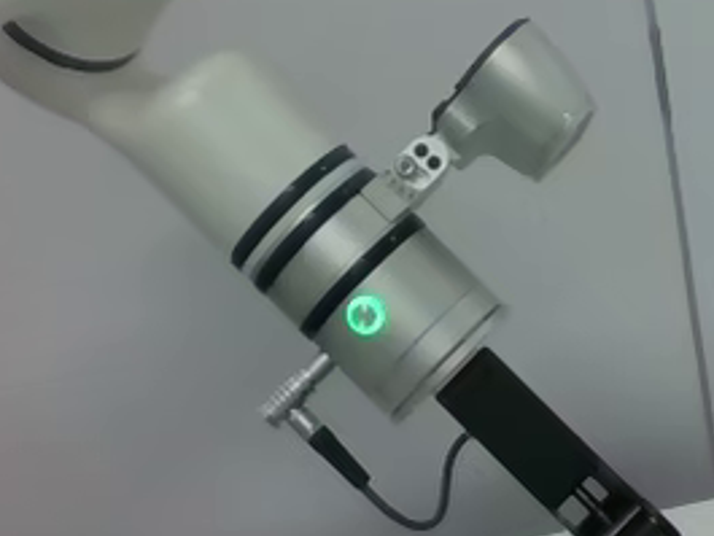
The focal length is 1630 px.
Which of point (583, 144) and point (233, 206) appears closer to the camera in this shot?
point (233, 206)

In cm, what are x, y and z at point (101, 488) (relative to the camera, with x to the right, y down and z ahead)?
(-12.6, 11.0, 83.1)

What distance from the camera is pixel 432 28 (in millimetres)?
765

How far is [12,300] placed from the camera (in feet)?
2.624

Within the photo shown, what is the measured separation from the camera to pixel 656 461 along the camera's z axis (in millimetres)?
845

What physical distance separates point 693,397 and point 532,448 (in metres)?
0.321

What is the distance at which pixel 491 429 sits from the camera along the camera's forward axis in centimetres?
53.3

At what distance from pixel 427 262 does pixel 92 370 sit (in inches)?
12.85

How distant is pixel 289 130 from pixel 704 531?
12.68 inches

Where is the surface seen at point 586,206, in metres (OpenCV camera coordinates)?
(0.113, -0.031, 0.799)

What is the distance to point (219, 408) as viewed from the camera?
82.0 centimetres

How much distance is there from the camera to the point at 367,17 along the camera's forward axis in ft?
2.501

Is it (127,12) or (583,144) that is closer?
(127,12)

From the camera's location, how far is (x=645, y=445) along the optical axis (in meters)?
0.843

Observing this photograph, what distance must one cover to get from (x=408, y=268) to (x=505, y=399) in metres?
0.055

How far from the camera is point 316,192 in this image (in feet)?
1.718

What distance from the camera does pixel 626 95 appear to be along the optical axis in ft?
2.560

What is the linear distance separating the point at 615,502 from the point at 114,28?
22.3cm

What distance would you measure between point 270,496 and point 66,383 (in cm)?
11.6

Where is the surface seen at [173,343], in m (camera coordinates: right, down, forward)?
(-0.089, 0.037, 0.809)

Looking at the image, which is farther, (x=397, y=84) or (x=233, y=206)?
(x=397, y=84)
